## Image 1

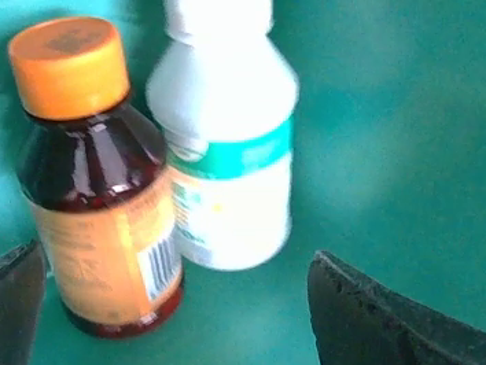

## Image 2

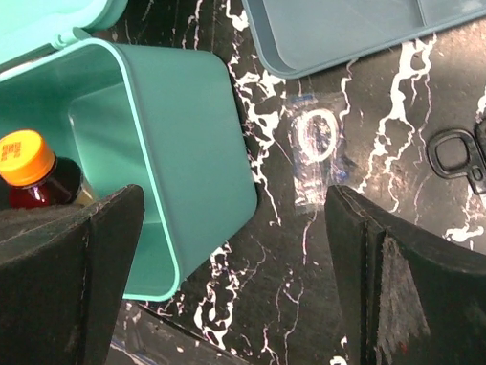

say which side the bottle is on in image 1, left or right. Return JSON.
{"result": "left"}
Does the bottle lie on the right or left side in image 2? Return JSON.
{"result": "left"}
